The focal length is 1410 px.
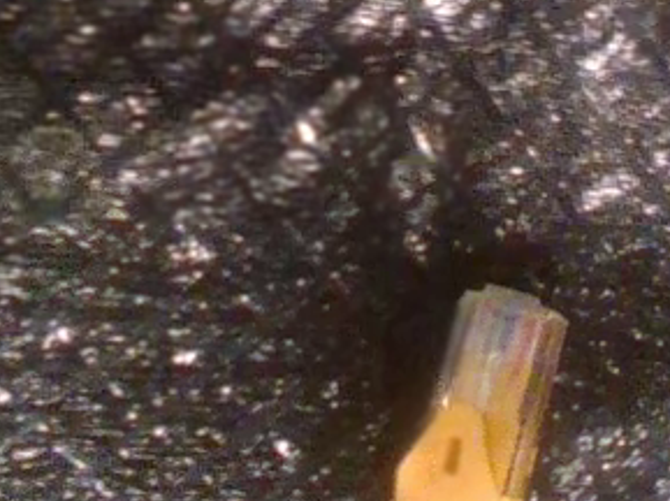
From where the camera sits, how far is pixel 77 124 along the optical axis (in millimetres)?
148

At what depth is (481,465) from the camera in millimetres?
151

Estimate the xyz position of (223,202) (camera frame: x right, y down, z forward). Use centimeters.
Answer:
(-1.2, -0.5, 15.3)

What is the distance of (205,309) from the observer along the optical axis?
157mm

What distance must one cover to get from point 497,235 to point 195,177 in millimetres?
35

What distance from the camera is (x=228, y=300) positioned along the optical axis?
0.157 metres

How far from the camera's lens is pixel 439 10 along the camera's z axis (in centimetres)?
15.1

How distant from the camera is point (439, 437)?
0.151 meters

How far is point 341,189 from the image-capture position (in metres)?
0.155

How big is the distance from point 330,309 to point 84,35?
41mm

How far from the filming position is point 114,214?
0.152 m

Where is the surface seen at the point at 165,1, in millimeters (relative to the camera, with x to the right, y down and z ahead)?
(-18, -26, 146)

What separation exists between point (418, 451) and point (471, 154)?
0.033 metres

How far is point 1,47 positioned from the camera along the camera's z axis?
14.4 cm

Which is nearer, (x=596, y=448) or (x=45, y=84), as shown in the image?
(x=45, y=84)

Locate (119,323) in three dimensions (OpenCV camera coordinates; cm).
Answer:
(-2.4, 0.8, 15.5)

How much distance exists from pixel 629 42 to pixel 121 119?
56mm

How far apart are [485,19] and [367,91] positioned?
1.5 centimetres
